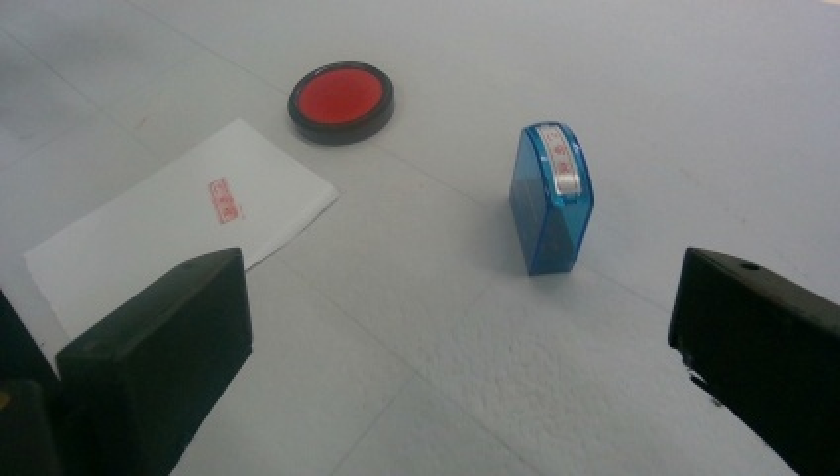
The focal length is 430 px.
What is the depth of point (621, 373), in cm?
18.1
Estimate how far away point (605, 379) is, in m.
0.18
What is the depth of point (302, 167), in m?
0.26
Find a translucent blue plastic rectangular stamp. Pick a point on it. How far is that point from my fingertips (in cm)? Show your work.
Where the fingertips would meet: pixel (453, 262), depth ≈ 11.2 cm
Translucent blue plastic rectangular stamp: pixel (551, 197), depth ≈ 17.0 cm
Forward = object depth - fingertip depth = 17.0 - 11.2 = 5.8 cm
Right of the fingertips ≈ 4.3 cm
Down from the fingertips ≈ -2.2 cm
Total distance = √(forward² + right² + down²) = √(5.8² + 4.3² + (-2.2)²) = 7.5 cm
